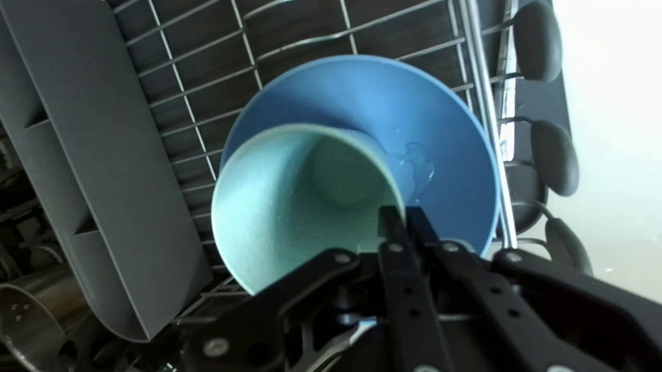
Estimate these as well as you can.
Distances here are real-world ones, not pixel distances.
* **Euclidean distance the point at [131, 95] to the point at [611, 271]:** 452 millimetres.
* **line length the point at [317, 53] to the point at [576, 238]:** 222 millimetres.
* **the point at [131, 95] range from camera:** 356 millimetres.
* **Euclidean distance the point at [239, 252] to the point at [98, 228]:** 201 millimetres.
